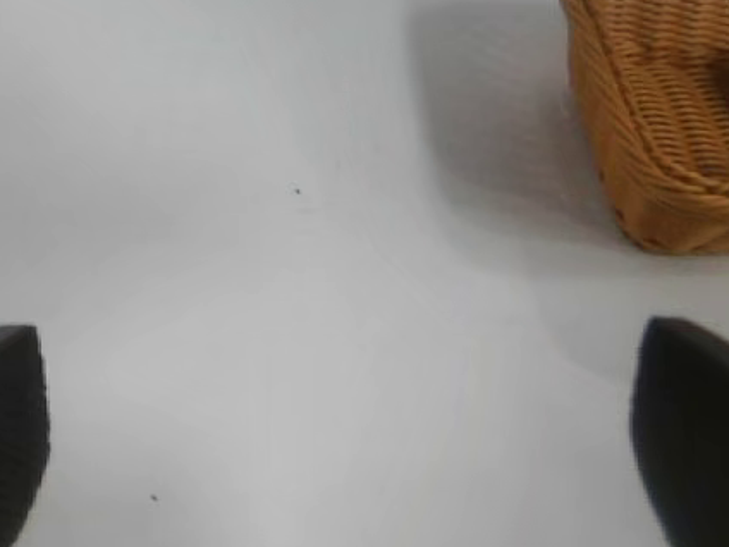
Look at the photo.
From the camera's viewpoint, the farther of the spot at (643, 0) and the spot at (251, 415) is the spot at (643, 0).
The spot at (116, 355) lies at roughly 40cm from the camera.
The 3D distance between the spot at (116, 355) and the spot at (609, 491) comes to 22cm.
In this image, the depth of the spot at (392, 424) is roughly 39cm.
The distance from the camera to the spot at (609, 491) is 39cm.
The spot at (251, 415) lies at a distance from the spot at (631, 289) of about 20cm.
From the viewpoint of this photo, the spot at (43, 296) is 41cm away.
